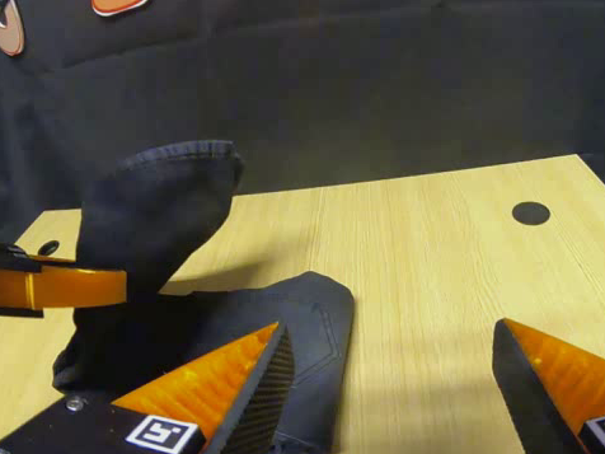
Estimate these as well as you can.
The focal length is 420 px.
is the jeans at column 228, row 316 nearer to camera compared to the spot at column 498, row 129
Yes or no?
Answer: Yes
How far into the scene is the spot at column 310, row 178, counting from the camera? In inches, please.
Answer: 25.5
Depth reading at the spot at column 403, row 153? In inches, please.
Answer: 23.0
